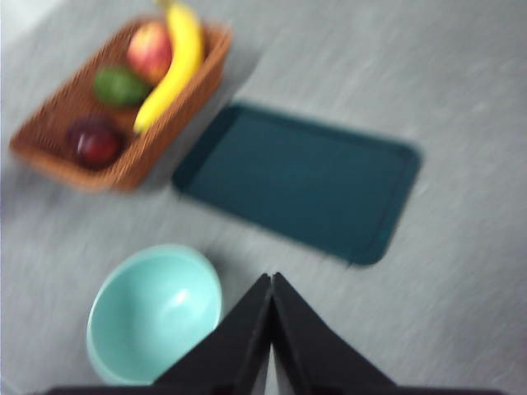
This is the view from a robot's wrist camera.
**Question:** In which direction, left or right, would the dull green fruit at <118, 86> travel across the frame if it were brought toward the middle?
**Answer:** right

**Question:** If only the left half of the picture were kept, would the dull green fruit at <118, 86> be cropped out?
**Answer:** no

